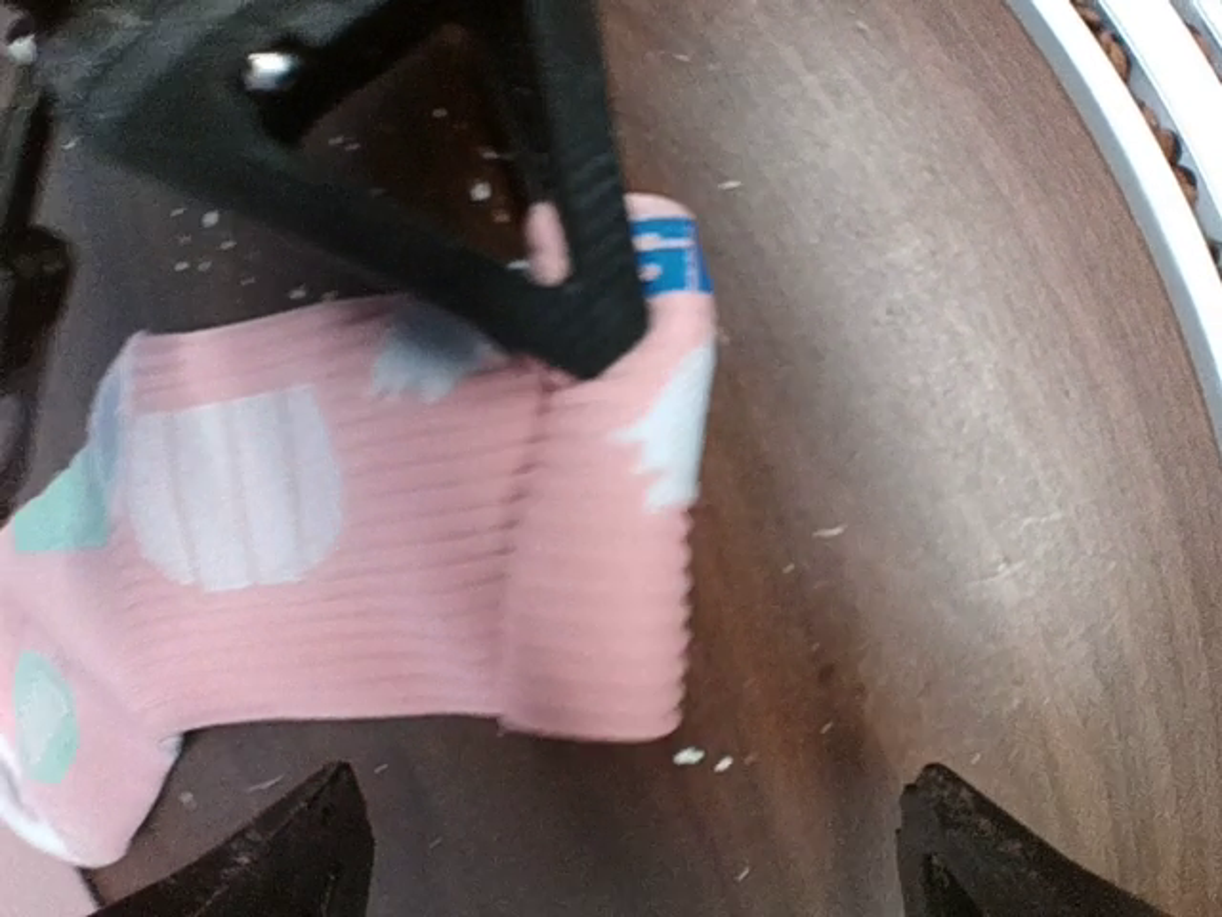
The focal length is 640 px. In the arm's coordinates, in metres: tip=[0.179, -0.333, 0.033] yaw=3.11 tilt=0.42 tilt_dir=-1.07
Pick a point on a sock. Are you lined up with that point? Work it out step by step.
Sock: at (333, 511)
Spot straight below the gripper: (664, 741)
Offset right in the picture ≈ -0.063 m
Offset up in the picture ≈ 0.045 m
Picture right, in the arm's axes = (cos(yaw), sin(yaw)) = (cos(3.11), sin(3.11)) = (-1.000, 0.032)
Picture up, in the arm's axes = (-sin(yaw), cos(yaw)) = (-0.032, -1.000)
Move = offset right * picture right + offset up * picture up = -0.063 * (-1.000, 0.032) + 0.045 * (-0.032, -1.000) = (0.062, -0.047) m
Target = tip + move = (0.179, -0.333) + (0.062, -0.047) = (0.241, -0.380) m
Length of the move = sqrt(0.062^2 + (-0.047)^2) = 0.078 m
Lined up (within 0.02 m)? 0.078 >= 0.02, so no
